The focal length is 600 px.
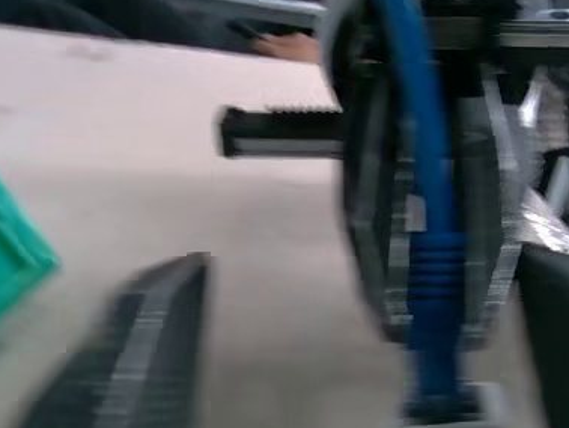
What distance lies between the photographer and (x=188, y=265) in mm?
98

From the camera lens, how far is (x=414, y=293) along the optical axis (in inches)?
3.66

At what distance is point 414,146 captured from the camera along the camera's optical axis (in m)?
0.09

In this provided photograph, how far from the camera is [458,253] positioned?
0.09 m

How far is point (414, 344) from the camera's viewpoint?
0.306 feet

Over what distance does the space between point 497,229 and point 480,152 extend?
0.83 inches

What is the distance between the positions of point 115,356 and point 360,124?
2.77 inches

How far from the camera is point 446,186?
3.50 inches

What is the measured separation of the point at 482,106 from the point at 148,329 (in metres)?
0.09

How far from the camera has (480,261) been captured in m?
0.09

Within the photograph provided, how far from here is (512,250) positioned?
9.4 centimetres

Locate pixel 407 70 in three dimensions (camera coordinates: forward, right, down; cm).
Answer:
(8.9, 1.8, -2.1)

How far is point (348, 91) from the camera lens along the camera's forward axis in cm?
13.8

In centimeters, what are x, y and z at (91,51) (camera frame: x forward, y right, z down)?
(62.8, -19.9, -16.7)

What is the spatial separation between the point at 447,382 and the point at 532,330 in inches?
0.69

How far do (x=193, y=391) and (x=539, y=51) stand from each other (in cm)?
10.2

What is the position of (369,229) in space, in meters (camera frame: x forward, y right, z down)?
(0.100, 0.014, 0.003)
